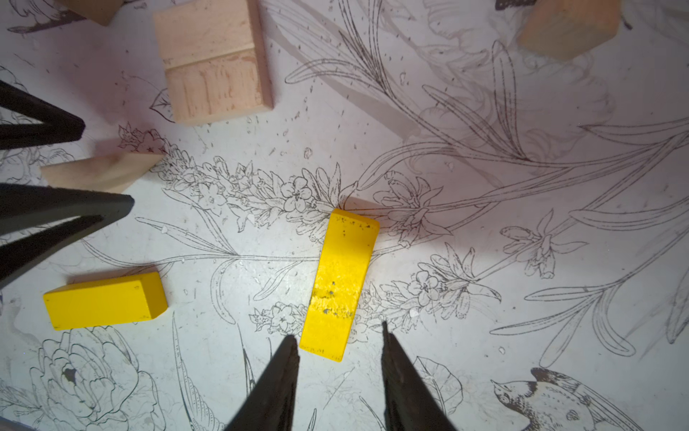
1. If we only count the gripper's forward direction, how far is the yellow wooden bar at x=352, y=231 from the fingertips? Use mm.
61
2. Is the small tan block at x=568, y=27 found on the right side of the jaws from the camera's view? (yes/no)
yes
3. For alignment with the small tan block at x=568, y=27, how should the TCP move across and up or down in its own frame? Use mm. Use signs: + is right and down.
(100, -108)
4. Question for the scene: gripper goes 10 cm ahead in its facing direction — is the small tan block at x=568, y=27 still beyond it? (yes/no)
no
